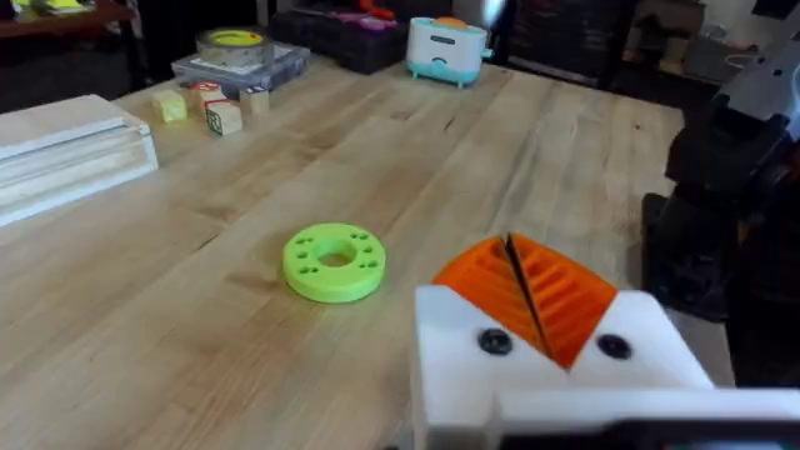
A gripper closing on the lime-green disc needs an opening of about nine centimetres.
